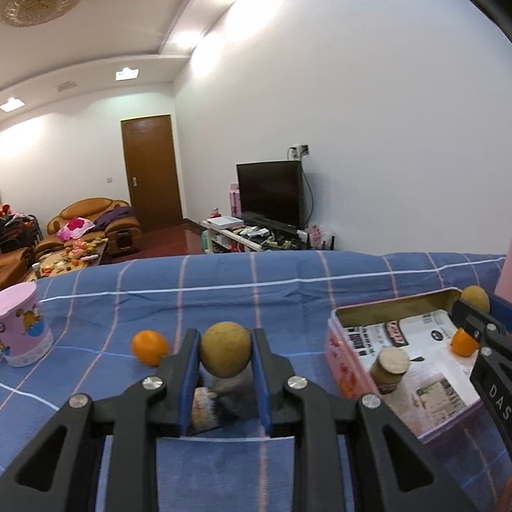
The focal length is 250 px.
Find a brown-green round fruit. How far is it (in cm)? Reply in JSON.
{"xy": [225, 347], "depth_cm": 10.4}
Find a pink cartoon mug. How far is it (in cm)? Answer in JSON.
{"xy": [18, 341], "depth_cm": 21.4}
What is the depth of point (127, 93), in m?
3.187
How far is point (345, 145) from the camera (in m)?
1.119
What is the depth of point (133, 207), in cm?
394.1
